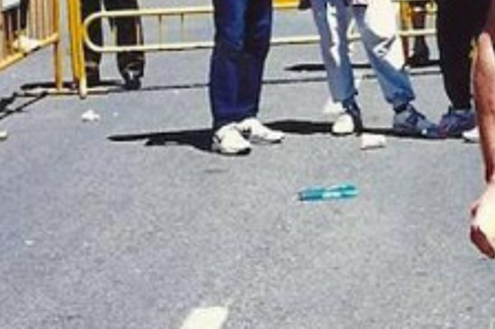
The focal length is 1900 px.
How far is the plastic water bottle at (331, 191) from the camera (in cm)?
887.5
